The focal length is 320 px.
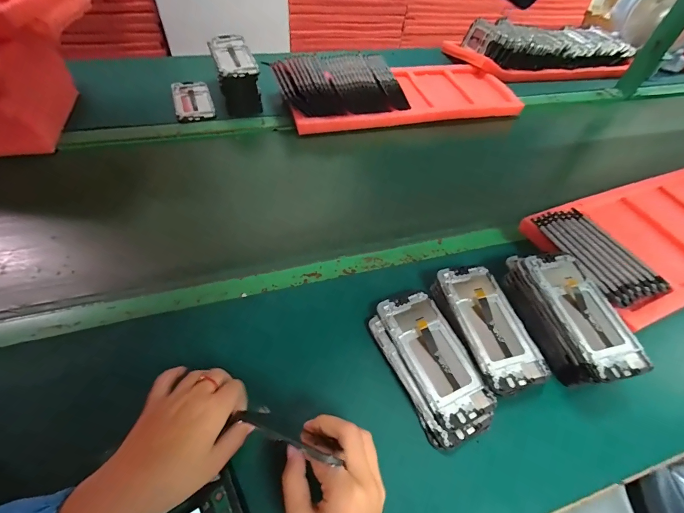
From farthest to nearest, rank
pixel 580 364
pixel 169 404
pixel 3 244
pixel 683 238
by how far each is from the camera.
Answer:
pixel 683 238
pixel 3 244
pixel 580 364
pixel 169 404

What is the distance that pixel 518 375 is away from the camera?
35.9cm

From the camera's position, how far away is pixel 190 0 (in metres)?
1.38

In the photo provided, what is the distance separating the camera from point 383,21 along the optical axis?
1.61 m

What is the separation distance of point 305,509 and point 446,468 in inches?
11.88

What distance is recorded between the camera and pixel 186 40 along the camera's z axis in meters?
1.44

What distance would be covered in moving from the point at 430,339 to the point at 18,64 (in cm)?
74.0

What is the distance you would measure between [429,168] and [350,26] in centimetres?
124.6

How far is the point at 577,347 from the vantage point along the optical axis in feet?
1.17

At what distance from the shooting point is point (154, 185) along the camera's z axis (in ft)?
2.02

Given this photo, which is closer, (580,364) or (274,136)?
(580,364)

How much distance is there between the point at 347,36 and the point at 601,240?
1615 mm

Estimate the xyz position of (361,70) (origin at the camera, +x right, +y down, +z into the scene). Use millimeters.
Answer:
(42, -402, 697)

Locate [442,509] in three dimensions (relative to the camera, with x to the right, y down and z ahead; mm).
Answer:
(138, 348, 445)

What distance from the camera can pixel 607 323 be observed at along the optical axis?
37.8 cm

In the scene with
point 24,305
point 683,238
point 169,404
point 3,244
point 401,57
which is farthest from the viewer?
point 401,57

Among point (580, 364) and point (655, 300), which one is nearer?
point (580, 364)

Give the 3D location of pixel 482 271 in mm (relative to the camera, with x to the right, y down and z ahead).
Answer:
(191, 20, 438)

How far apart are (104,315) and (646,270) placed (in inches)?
27.47

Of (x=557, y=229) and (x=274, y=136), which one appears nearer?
(x=557, y=229)

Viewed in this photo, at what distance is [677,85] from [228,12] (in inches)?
70.24

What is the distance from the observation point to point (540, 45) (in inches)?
33.53

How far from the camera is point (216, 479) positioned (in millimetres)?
279
